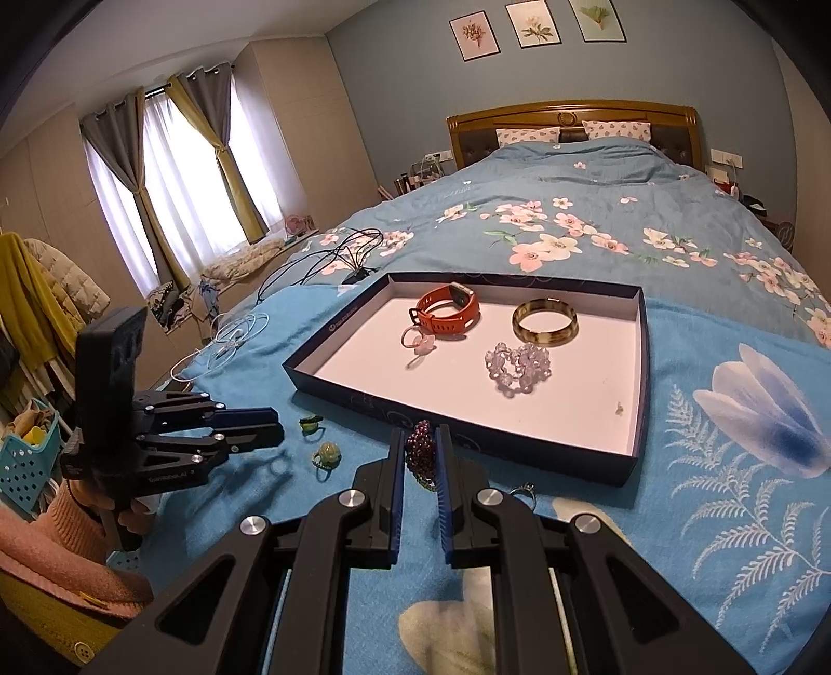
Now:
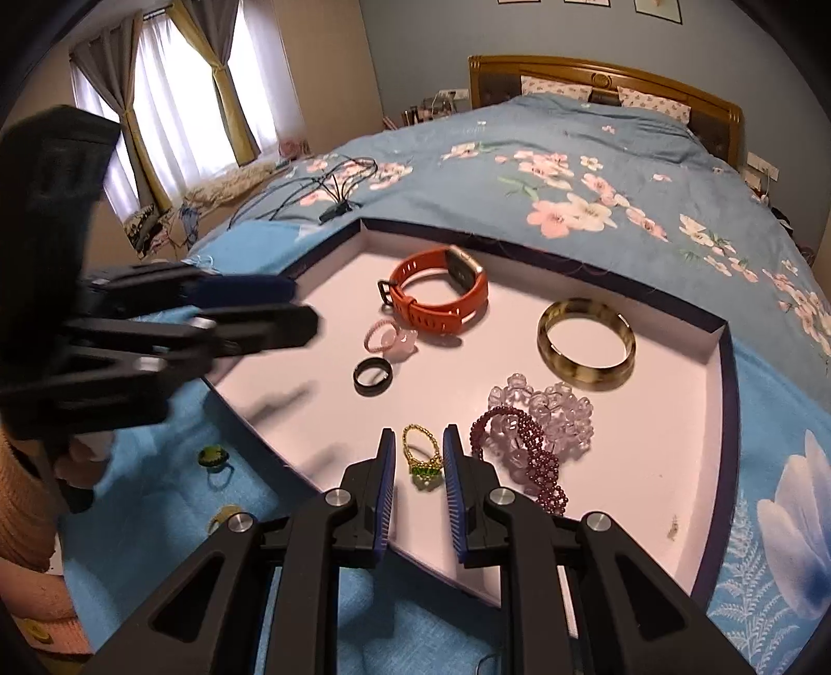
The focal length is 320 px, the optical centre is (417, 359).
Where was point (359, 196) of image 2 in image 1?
[373, 262]
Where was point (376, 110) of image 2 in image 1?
[371, 181]
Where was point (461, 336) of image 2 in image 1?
[465, 333]
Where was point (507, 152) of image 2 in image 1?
[489, 208]
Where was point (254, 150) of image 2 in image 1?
[262, 227]
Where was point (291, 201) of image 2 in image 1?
[313, 271]
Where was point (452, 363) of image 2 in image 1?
[461, 348]
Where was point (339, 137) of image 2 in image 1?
[342, 210]
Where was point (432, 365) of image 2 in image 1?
[449, 351]
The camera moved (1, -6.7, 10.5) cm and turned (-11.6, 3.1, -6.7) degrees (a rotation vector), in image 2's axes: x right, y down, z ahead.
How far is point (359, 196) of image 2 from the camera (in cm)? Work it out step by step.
Same point in image 1: (373, 262)
Lens distortion: too large to triangulate
Depth ≈ 67.5 cm
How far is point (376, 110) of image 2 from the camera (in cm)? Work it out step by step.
Same point in image 1: (371, 181)
Lens distortion: too large to triangulate
Depth ≈ 216.0 cm
